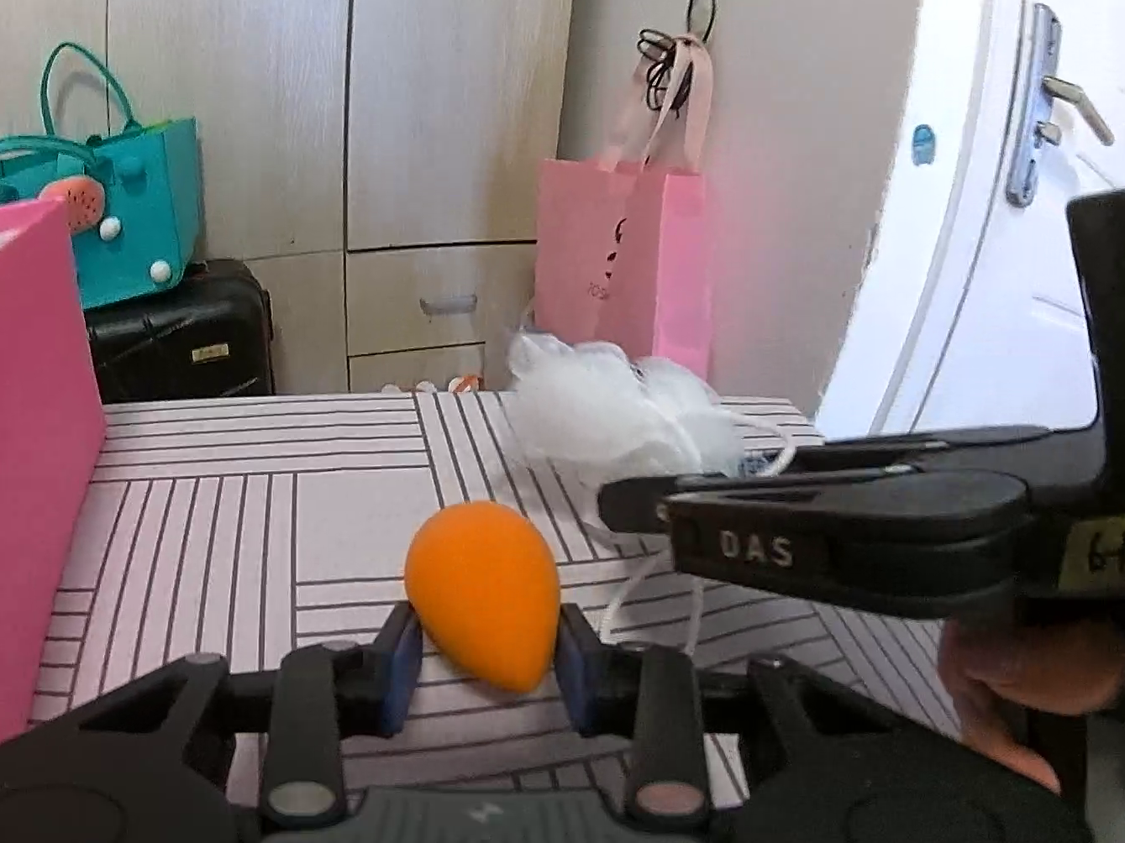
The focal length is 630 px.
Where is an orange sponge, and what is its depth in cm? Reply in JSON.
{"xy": [482, 580], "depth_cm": 14.1}
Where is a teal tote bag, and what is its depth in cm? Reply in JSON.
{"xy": [137, 250], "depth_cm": 63.6}
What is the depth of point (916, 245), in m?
0.421
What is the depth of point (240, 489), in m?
0.236
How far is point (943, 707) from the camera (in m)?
0.172
